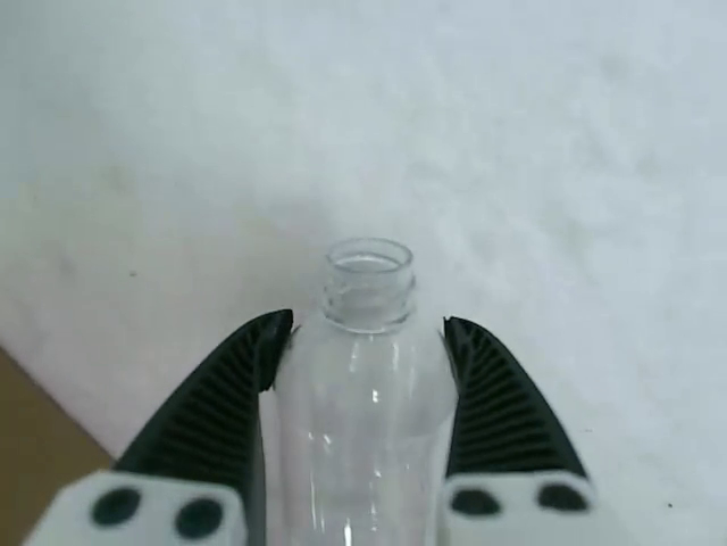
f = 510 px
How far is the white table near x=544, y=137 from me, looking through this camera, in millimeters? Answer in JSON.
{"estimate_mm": 130}

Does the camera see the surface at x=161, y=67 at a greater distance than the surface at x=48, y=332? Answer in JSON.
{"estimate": false}

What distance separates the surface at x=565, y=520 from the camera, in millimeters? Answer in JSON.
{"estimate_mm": 72}

